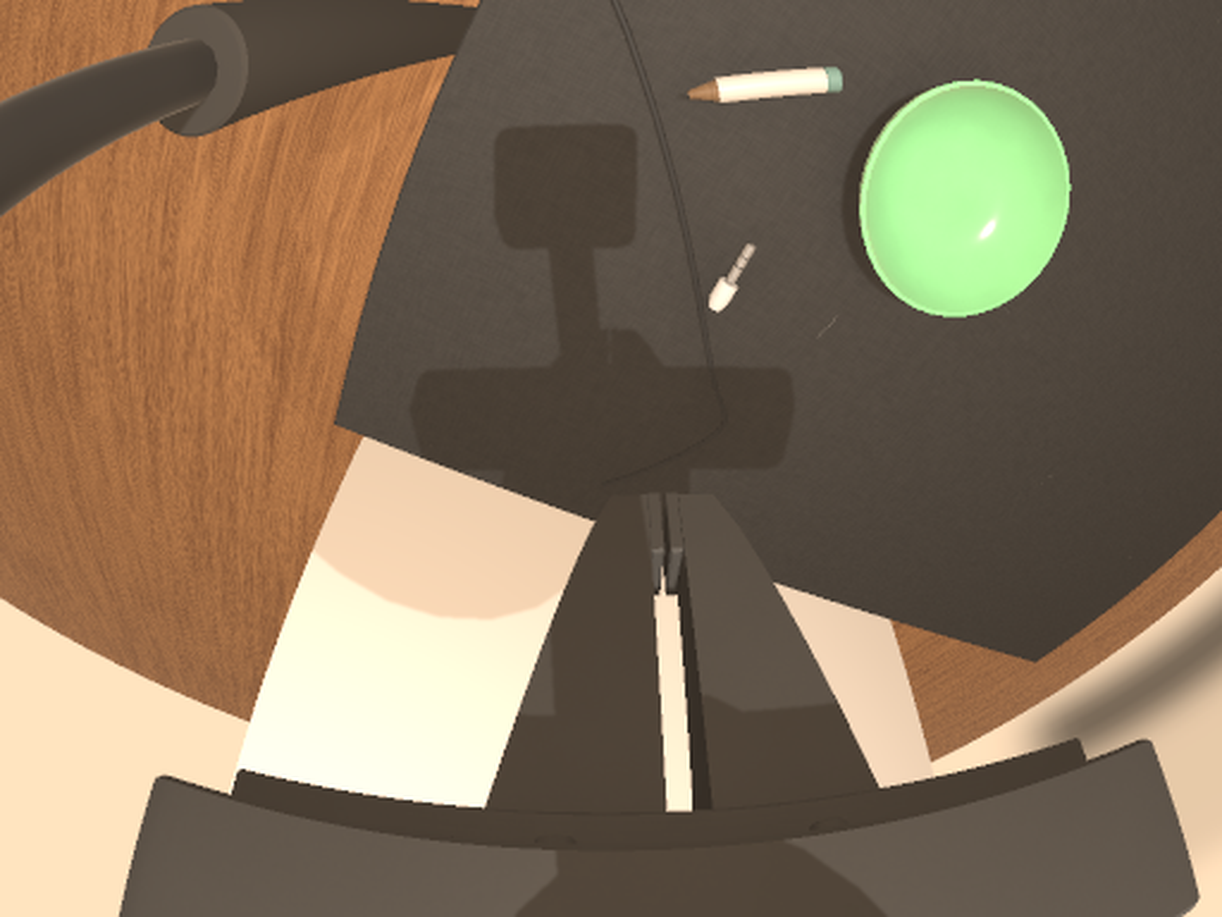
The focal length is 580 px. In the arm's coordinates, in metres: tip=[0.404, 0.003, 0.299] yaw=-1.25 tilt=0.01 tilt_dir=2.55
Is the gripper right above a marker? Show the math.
Marker: pixel (769, 84)
Where the gripper would land: (630, 174)
Error right in the picture ≈ 0.077 m
Error up in the picture ≈ 0.063 m
Picture right, in the arm's axes = (cos(yaw), sin(yaw)) = (cos(-1.25), sin(-1.25)) = (0.315, -0.949)
Picture up, in the arm's axes = (-sin(yaw), cos(yaw)) = (0.949, 0.315)
Move = error right · picture right + error up · picture up = 0.077 · (0.315, -0.949) + 0.063 · (0.949, 0.315) = (0.084, -0.053) m
Goal = tip + move = (0.404, 0.003) + (0.084, -0.053) = (0.488, -0.050) m
Distance to move = √(0.084² + (-0.053)²) = 0.099 m
Lined up (within 0.02 m)? 0.099 ≥ 0.02, so no
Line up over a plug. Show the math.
Plug: pixel (729, 282)
Where the gripper would land: (630, 174)
Error right in the picture ≈ 0.065 m
Error up in the picture ≈ -0.068 m
Picture right, in the arm's axes = (cos(yaw), sin(yaw)) = (cos(-1.25), sin(-1.25)) = (0.315, -0.949)
Picture up, in the arm's axes = (-sin(yaw), cos(yaw)) = (0.949, 0.315)
Move = error right · picture right + error up · picture up = 0.065 · (0.315, -0.949) + (-0.068) · (0.949, 0.315) = (-0.044, -0.083) m
Goal = tip + move = (0.404, 0.003) + (-0.044, -0.083) = (0.360, -0.080) m
Distance to move = √((-0.044)² + (-0.083)²) = 0.094 m
Already lined up (within 0.02 m)? 0.094 ≥ 0.02, so no
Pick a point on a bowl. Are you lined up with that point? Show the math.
Bowl: pixel (963, 199)
Where the gripper would land: (630, 174)
Error right in the picture ≈ 0.224 m
Error up in the picture ≈ 0.007 m, after correcting for the viewing angle (in raw pixels, the point is below the landing spot)
Picture right, in the arm's axes = (cos(yaw), sin(yaw)) = (cos(-1.25), sin(-1.25)) = (0.315, -0.949)
Picture up, in the arm's axes = (-sin(yaw), cos(yaw)) = (0.949, 0.315)
Move = error right · picture right + error up · picture up = 0.224 · (0.315, -0.949) + 0.007 · (0.949, 0.315) = (0.077, -0.210) m
Goal = tip + move = (0.404, 0.003) + (0.077, -0.210) = (0.481, -0.207) m
Distance to move = √(0.077² + (-0.210)²) = 0.224 m
Lined up (within 0.02 m)? 0.224 ≥ 0.02, so no
